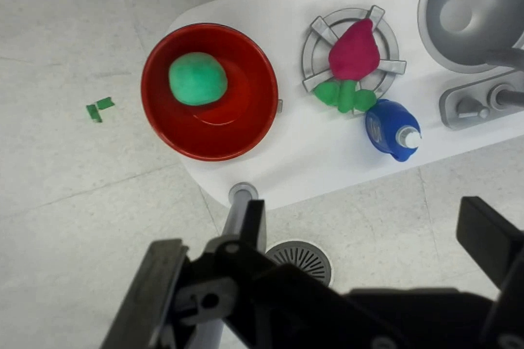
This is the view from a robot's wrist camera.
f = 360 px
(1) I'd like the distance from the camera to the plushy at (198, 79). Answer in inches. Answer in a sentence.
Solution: From where the picture was taken, the plushy at (198, 79) is about 15.7in away.
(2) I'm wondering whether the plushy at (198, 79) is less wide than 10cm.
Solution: yep
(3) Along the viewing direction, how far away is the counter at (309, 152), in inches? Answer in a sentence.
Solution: Along the camera's viewing axis, the counter at (309, 152) is 20.0in out.
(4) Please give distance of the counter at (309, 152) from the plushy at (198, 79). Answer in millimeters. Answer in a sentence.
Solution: From the counter at (309, 152) to the plushy at (198, 79) it is 183mm.
